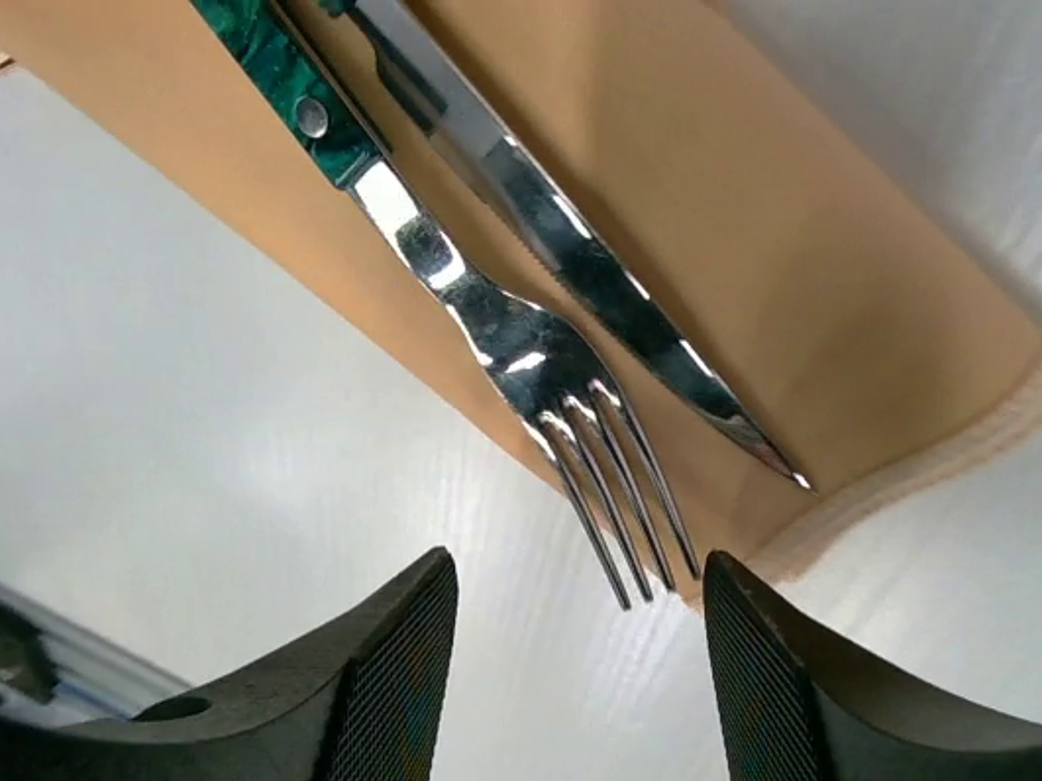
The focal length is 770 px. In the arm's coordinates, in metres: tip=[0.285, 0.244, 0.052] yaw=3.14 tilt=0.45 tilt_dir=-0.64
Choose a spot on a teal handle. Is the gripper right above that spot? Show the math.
Teal handle: pixel (265, 69)
Where the gripper would land: (613, 500)
Gap right in the image ≈ -0.067 m
Gap up in the image ≈ 0.080 m
Image right, in the arm's axes = (cos(yaw), sin(yaw)) = (cos(3.14), sin(3.14)) = (-1.000, 0.002)
Image up, in the arm's axes = (-sin(yaw), cos(yaw)) = (-0.002, -1.000)
Move = gap right × image right + gap up × image up = -0.067 × (-1.000, 0.002) + 0.080 × (-0.002, -1.000) = (0.067, -0.080) m
New position = tip + move = (0.285, 0.244) + (0.067, -0.080) = (0.352, 0.164) m
Length of the move = √(0.067² + (-0.080)²) = 0.104 m
Lined up (within 0.02 m)? 0.104 ≥ 0.02, so no
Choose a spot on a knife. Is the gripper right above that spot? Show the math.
Knife: pixel (422, 79)
Where the gripper would land: (613, 500)
Gap right in the image ≈ -0.036 m
Gap up in the image ≈ 0.080 m
Image right, in the arm's axes = (cos(yaw), sin(yaw)) = (cos(3.14), sin(3.14)) = (-1.000, 0.002)
Image up, in the arm's axes = (-sin(yaw), cos(yaw)) = (-0.002, -1.000)
Move = gap right × image right + gap up × image up = -0.036 × (-1.000, 0.002) + 0.080 × (-0.002, -1.000) = (0.036, -0.080) m
New position = tip + move = (0.285, 0.244) + (0.036, -0.080) = (0.321, 0.164) m
Length of the move = √(0.036² + (-0.080)²) = 0.088 m
Lined up (within 0.02 m)? 0.088 ≥ 0.02, so no
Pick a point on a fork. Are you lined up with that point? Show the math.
Fork: pixel (554, 381)
Where the gripper would land: (613, 500)
Gap right in the image ≈ -0.014 m
Gap up in the image ≈ 0.025 m
Image right, in the arm's axes = (cos(yaw), sin(yaw)) = (cos(3.14), sin(3.14)) = (-1.000, 0.002)
Image up, in the arm's axes = (-sin(yaw), cos(yaw)) = (-0.002, -1.000)
Move = gap right × image right + gap up × image up = -0.014 × (-1.000, 0.002) + 0.025 × (-0.002, -1.000) = (0.014, -0.025) m
New position = tip + move = (0.285, 0.244) + (0.014, -0.025) = (0.299, 0.219) m
Length of the move = √(0.014² + (-0.025)²) = 0.029 m
Lined up (within 0.02 m)? 0.029 ≥ 0.02, so no
